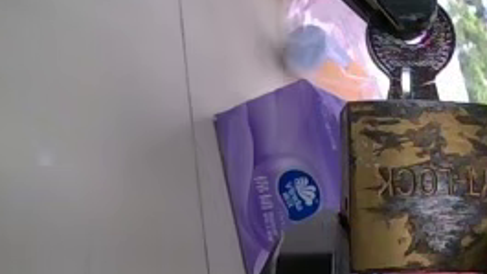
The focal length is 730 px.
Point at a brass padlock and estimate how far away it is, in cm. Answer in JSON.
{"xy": [429, 162], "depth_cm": 9.8}
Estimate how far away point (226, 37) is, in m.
0.405
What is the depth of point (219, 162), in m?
0.357
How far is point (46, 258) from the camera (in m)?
0.229
